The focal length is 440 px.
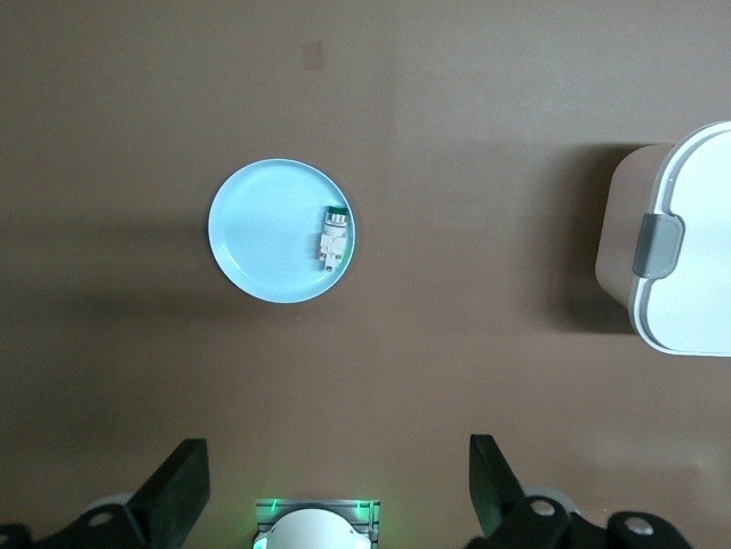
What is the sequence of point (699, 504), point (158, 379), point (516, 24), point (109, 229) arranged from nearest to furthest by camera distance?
point (516, 24) → point (109, 229) → point (158, 379) → point (699, 504)

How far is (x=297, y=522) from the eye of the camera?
0.683 m

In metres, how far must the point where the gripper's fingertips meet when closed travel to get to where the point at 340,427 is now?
0.527

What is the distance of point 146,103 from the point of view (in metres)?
0.528

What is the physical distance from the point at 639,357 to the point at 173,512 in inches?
27.03

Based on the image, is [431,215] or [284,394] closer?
[431,215]

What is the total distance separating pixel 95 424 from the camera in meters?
0.654

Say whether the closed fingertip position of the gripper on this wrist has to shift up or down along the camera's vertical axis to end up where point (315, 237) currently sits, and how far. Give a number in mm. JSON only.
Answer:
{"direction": "up", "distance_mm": 117}

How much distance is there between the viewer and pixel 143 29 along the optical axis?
0.505m

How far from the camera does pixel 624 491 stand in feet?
2.324

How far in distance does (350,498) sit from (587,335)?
1.449 ft

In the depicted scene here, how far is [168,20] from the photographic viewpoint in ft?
1.650

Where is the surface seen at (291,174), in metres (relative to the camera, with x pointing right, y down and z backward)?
(-0.097, -0.130, -0.552)

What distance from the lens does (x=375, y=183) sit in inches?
22.14

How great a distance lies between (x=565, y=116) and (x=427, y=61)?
0.604 feet

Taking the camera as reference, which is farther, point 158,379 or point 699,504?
point 699,504

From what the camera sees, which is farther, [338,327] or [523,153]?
[338,327]

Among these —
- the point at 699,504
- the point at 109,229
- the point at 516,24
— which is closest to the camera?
the point at 516,24

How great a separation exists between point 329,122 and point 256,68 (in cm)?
10.5

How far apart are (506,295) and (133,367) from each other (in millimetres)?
537

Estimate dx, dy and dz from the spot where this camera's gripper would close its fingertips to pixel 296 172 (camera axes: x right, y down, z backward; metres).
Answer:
(-0.080, -0.195, -0.386)

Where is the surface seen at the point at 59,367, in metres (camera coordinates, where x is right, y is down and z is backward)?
(-0.441, 0.126, -0.626)

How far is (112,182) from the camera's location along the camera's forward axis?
1.817ft

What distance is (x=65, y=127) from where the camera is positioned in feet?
1.751

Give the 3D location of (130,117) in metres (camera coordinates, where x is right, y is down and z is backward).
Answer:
(-0.289, -0.196, -0.532)

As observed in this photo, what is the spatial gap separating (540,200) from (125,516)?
56.9 centimetres

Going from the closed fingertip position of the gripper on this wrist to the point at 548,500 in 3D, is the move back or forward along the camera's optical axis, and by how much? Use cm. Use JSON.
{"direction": "back", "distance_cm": 5.8}
